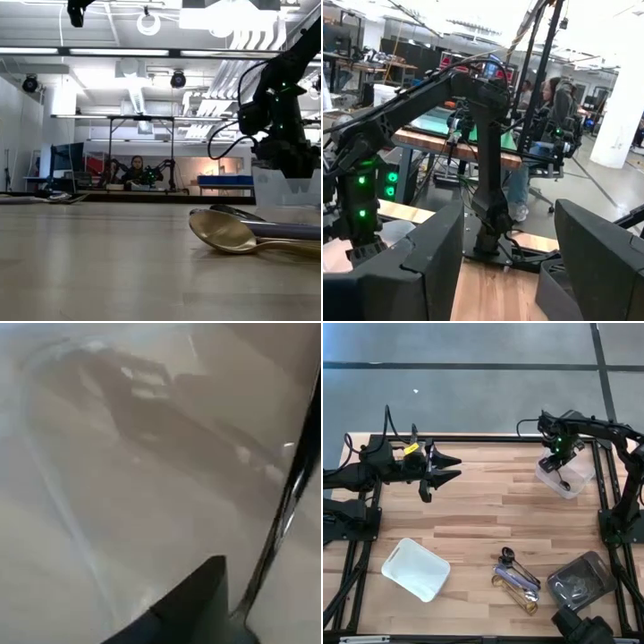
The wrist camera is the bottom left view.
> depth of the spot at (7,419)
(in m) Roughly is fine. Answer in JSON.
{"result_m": 0.14}
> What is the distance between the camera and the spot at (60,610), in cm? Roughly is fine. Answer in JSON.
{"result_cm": 17}
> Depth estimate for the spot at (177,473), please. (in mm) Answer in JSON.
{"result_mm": 138}
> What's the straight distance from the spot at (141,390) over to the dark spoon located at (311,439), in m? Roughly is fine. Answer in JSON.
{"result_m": 0.05}
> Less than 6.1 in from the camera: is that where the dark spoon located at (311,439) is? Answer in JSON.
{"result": true}
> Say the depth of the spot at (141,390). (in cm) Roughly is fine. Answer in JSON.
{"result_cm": 13}
